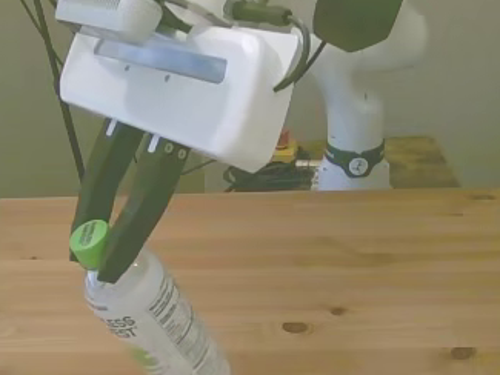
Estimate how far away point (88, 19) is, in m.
0.432
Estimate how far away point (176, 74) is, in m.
0.368
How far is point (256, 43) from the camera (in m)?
0.332
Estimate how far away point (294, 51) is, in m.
0.333
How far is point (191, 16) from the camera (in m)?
0.369
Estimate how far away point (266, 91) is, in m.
0.333
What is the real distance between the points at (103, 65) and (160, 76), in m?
0.065
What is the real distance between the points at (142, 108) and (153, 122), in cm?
1.6
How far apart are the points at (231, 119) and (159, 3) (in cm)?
10.0
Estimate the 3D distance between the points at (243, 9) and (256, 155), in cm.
9.3
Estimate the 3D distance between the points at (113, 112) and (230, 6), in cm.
11.1
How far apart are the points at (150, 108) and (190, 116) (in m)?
0.038
